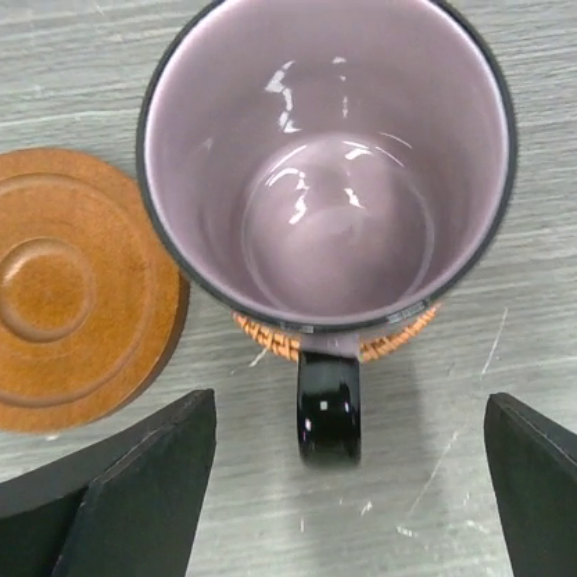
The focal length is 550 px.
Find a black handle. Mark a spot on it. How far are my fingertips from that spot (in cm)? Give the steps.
Where the fingertips would meet: pixel (348, 404), depth ~ 14.9 cm
Black handle: pixel (328, 402), depth ~ 12.9 cm
Ahead = object depth - fingertip depth = 12.9 - 14.9 = -2.0 cm
Right of the fingertips ~ -0.4 cm
Down from the fingertips ~ -0.3 cm
Straight-line distance = sqrt(ahead**2 + right**2 + down**2) = sqrt((-2.0)**2 + (-0.4)**2 + (-0.3)**2) = 2.1 cm
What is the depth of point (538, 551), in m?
0.107
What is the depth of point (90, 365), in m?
0.204
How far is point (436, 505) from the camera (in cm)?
20.9
